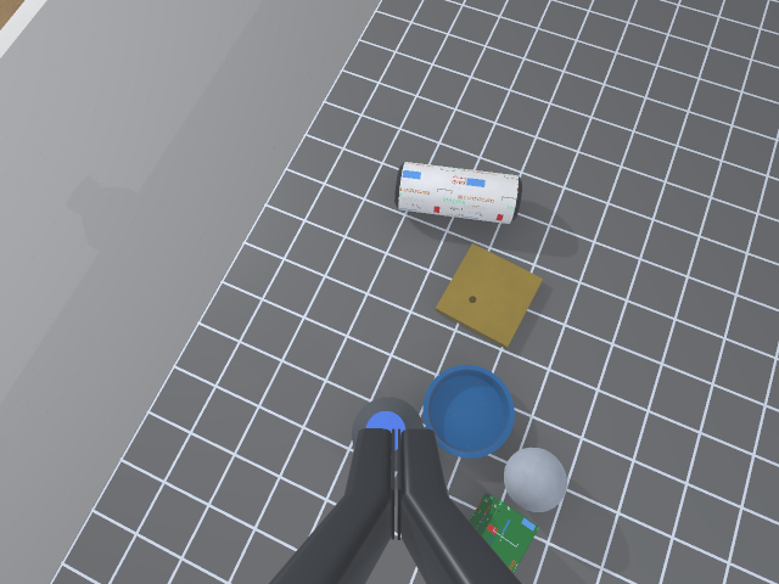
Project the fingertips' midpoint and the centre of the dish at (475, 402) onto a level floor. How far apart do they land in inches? 3.0 in
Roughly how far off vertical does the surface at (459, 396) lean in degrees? 90°
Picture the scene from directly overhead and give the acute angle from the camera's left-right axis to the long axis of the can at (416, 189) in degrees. 9°
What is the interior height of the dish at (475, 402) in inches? 0.6 in
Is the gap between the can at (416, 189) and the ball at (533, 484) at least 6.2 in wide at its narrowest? Yes
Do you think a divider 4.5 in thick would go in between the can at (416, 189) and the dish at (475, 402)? Yes
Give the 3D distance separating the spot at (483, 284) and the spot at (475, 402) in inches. 5.0 in
